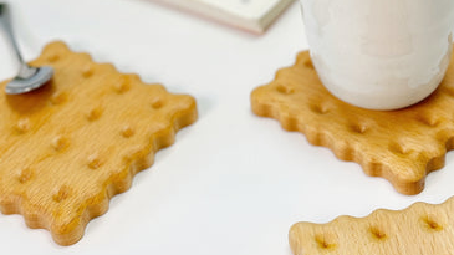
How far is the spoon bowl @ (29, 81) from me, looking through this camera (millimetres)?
756 millimeters
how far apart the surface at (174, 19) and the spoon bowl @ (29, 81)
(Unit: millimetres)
102 millimeters
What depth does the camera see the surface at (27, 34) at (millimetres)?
825 millimeters
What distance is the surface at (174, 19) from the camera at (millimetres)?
824 millimeters
